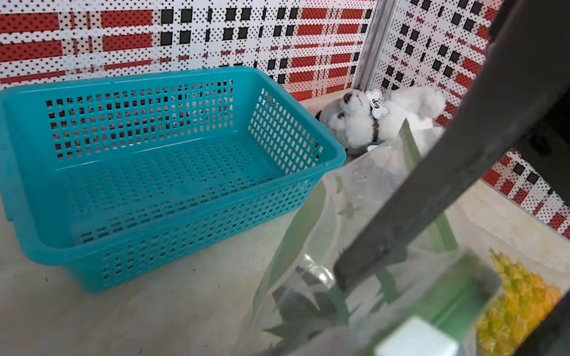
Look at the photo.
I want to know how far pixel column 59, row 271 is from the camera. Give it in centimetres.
42.3 cm.
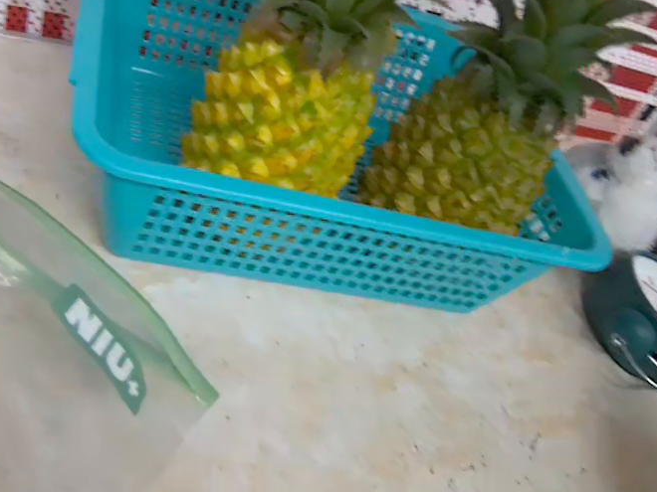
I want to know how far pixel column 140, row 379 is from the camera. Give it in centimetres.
33.6 cm.
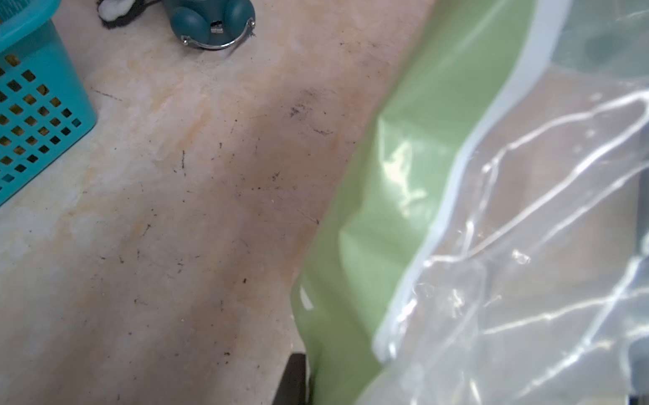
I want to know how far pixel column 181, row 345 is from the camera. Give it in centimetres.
18.9 cm.
